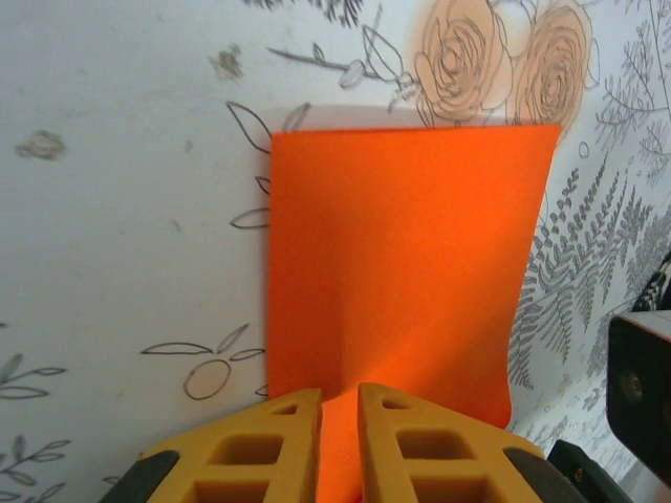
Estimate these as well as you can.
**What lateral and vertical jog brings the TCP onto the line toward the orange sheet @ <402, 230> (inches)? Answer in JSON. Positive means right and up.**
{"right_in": 0.5, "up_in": 1.5}

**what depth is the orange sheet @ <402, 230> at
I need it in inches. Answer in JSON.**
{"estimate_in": 3.6}

